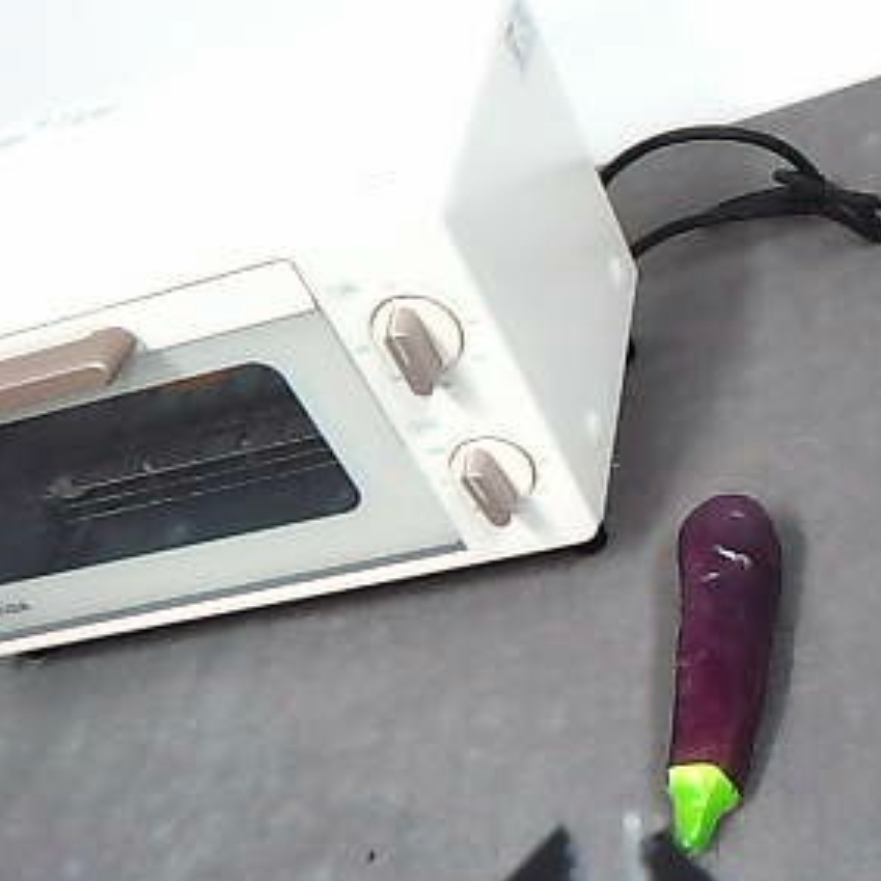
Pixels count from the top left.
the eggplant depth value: 21.7 inches
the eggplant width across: 1.5 inches
